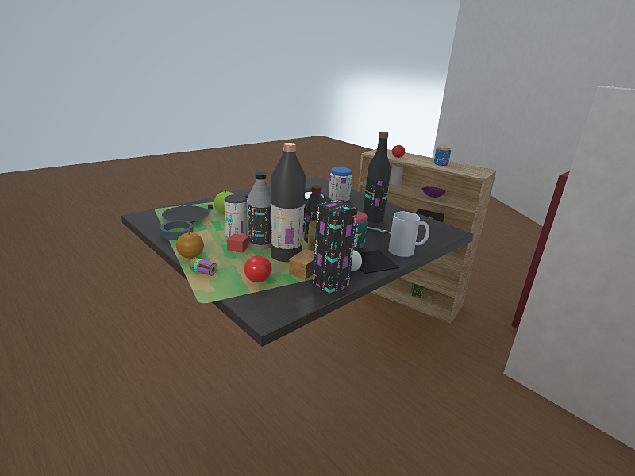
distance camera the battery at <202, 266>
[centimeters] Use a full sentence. From where the picture was taken, the battery at <202, 266> is about 101 cm away.
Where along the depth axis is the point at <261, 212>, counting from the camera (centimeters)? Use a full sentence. Relative to the camera, the point at <261, 212> sits at a depth of 112 cm.
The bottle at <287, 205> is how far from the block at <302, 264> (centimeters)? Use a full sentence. The actual distance between the block at <302, 264> and the bottle at <287, 205> is close to 15 cm.
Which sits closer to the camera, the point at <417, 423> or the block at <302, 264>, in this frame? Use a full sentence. In this photo, of the point at <417, 423> and the block at <302, 264>, the one closer to the camera is the block at <302, 264>.
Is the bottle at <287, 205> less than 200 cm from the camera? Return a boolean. True
